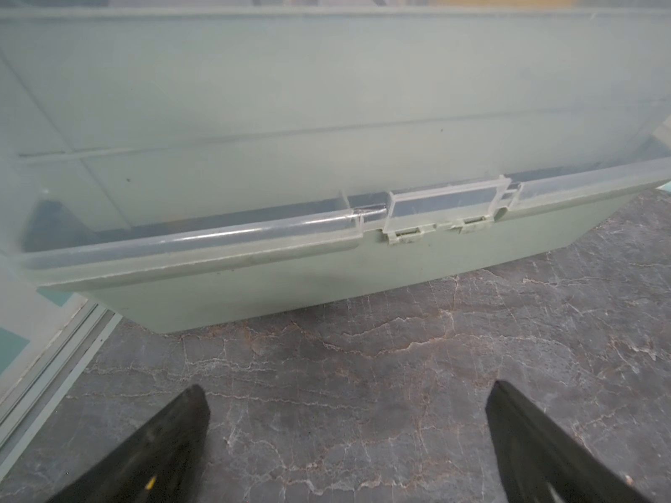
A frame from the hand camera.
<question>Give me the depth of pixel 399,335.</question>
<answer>approximately 23.4 cm</answer>
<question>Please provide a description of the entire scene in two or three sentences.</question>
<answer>A large, pale green, translucent plastic container with a clear rim and a latch-like piece on its front fills the upper part of the view. Beneath it is a dark grey surface with a veined, marble-like pattern. Two dark, blurred gripper fingers extend into the view from the bottom edge.</answer>
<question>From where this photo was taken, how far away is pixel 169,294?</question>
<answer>approximately 16.9 cm</answer>
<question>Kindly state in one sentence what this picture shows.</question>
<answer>The picture shows a close view of a pale green, translucent plastic container above a grey, marble-patterned surface, with two dark gripper fingers in the foreground.</answer>
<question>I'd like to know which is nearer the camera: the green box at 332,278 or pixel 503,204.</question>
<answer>pixel 503,204</answer>
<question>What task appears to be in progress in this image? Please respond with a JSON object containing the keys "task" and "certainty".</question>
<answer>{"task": "possibly approaching or handling a pale green plastic container with a latch", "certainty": "low, as a single image does not show what action is intended"}</answer>
